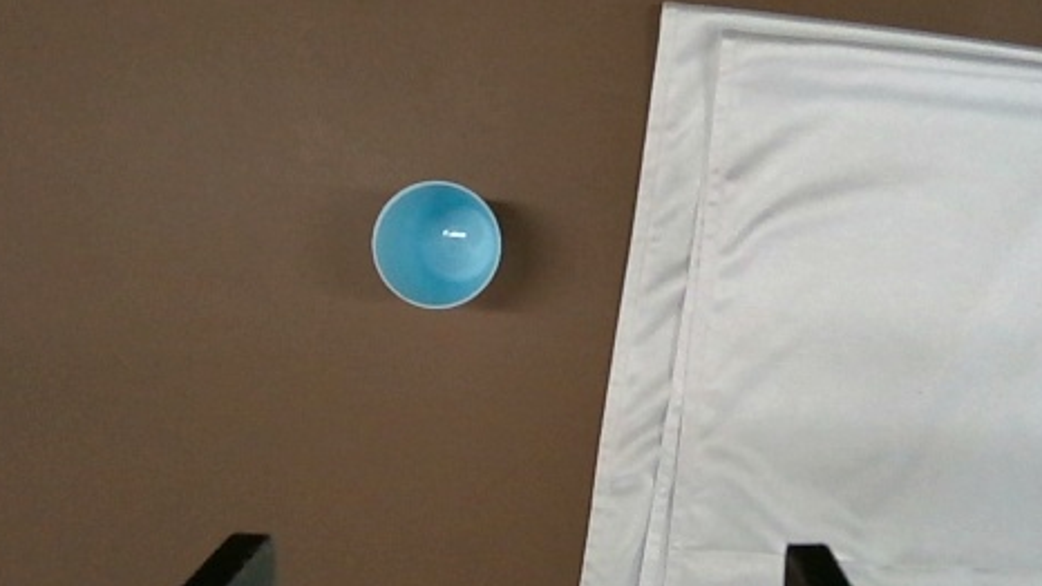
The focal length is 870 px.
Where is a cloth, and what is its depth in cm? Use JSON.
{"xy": [960, 318], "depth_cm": 59.2}
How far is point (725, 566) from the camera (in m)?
0.595
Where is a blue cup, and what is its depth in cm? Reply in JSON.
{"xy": [437, 233], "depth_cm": 58.1}
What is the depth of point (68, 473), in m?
0.598
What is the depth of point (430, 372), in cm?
59.8
